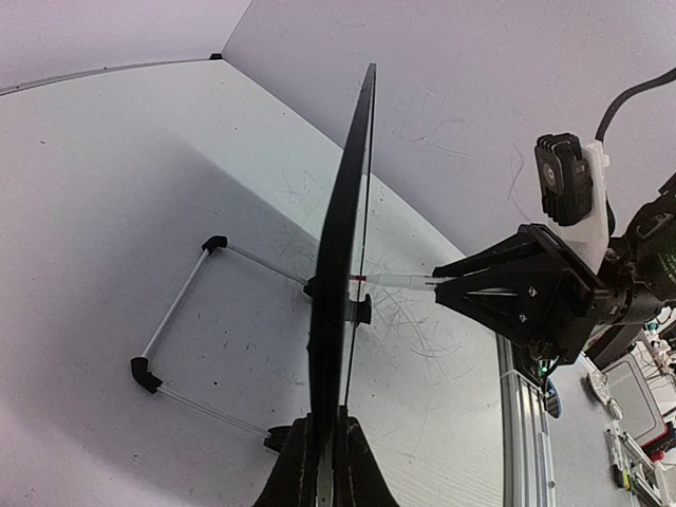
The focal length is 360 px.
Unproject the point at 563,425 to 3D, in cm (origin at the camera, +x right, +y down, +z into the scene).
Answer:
(40.1, 30.4, 47.2)

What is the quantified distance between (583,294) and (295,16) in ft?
2.22

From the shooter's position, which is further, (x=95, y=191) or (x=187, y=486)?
(x=95, y=191)

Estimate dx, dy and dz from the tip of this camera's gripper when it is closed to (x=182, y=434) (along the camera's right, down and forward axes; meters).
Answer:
(-0.094, 0.068, 0.102)

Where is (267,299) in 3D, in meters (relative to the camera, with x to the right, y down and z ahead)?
(-0.055, 0.047, 0.318)

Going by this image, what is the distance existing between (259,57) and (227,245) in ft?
1.67

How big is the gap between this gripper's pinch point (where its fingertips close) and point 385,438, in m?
0.23

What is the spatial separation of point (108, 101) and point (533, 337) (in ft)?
1.63

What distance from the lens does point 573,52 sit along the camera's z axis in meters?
0.48

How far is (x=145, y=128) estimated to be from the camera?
37.0 centimetres

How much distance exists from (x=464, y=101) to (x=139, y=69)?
55.0cm

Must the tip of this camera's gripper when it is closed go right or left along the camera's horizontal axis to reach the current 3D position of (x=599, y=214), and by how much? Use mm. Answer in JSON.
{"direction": "right", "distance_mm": 167}

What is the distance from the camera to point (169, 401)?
0.20 meters

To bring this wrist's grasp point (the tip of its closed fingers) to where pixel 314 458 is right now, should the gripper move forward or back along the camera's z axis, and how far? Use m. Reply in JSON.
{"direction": "back", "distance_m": 0.022}

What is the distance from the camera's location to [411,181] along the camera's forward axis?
679mm

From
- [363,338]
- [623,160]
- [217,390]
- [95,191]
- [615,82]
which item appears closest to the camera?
[217,390]

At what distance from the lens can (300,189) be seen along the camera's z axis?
0.48 metres

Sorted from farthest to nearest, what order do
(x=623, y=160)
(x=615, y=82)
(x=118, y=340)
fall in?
(x=623, y=160)
(x=615, y=82)
(x=118, y=340)

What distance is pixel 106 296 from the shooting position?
0.22 meters

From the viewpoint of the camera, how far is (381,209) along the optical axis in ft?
1.91

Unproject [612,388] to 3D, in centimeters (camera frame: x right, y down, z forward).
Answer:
(123.9, 61.7, 115.0)

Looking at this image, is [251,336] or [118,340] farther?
[251,336]

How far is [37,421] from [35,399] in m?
0.01

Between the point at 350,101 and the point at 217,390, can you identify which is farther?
the point at 350,101

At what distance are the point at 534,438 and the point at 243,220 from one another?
1.543 ft

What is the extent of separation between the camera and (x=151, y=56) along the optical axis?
501 millimetres

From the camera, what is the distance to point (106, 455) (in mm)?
157
